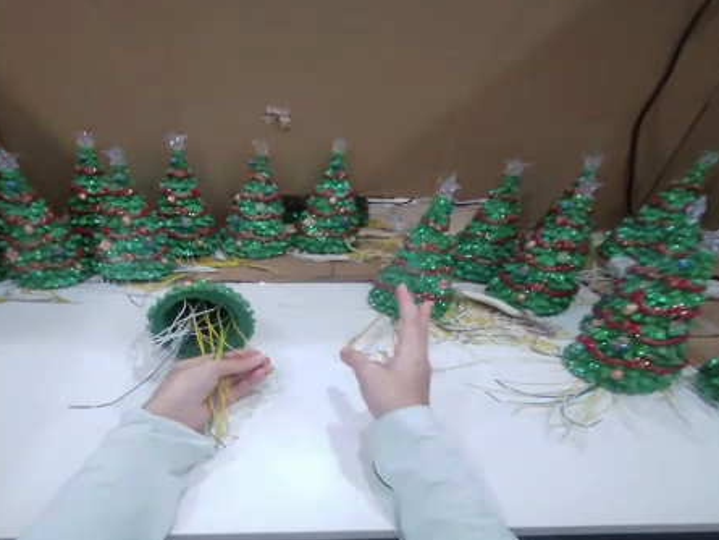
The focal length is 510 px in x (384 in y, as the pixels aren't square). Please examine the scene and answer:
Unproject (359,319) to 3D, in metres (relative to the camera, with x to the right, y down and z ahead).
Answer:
(-0.002, 0.077, 0.598)

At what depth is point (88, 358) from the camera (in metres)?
0.463

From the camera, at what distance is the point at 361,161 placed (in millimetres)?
803

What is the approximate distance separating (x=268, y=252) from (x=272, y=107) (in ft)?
0.785

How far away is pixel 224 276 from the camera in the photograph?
670 millimetres

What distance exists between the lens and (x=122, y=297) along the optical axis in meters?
0.596

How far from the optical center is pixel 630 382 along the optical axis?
502 millimetres

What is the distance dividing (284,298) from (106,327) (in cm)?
21.4

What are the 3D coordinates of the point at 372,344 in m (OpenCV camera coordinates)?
(0.013, 0.106, 0.541)

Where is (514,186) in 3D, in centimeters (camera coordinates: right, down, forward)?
(18.2, -12.7, 69.8)

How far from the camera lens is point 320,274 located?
71.1 cm

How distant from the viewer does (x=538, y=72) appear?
2.589 ft

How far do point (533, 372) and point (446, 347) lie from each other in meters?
0.091

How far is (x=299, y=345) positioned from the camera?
1.727 feet

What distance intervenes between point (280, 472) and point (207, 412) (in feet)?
0.279

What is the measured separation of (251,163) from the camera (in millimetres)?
708

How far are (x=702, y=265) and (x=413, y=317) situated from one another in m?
0.254

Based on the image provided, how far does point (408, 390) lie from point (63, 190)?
0.587 m
